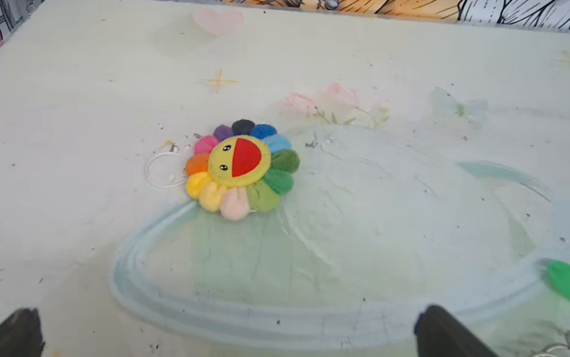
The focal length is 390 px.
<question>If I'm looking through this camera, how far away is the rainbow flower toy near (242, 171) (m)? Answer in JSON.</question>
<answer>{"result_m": 0.235}</answer>
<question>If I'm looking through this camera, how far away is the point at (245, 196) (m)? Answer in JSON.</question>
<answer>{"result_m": 0.227}</answer>
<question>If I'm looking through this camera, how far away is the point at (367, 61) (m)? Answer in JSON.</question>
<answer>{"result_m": 0.353}</answer>
